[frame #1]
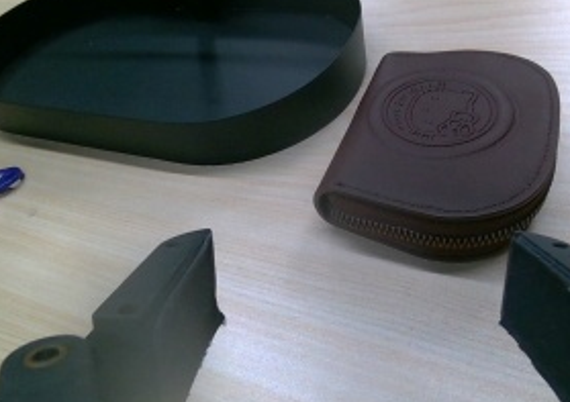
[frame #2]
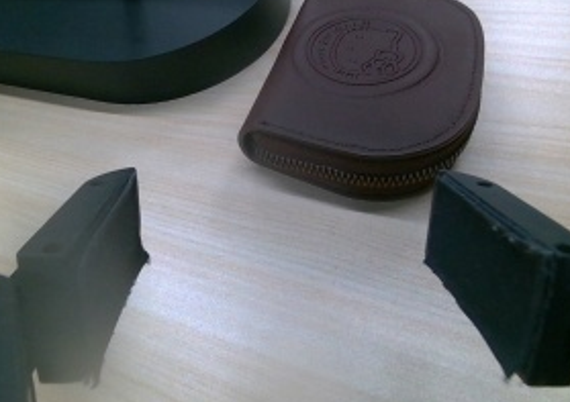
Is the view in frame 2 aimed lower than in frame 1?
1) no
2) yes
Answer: 2
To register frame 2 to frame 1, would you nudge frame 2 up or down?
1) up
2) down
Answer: 2
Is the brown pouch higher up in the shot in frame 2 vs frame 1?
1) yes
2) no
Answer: 1
